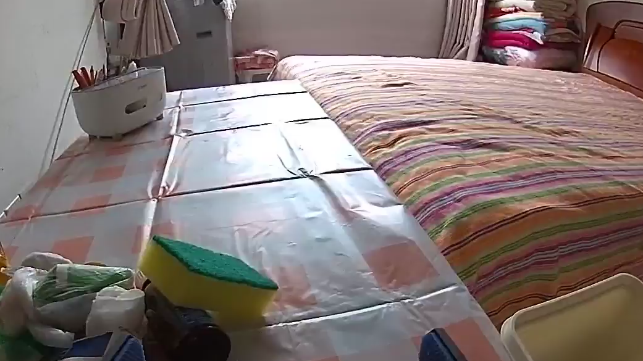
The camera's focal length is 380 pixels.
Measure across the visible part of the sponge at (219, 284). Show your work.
Physical size ≈ 10.2 cm
Opposite edges: (140, 261), (271, 300)
Size in the image = √((271 − 140)² + (300 − 261)²) = 137 px
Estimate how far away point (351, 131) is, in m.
0.682
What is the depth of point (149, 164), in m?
0.583
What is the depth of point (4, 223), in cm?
44.9
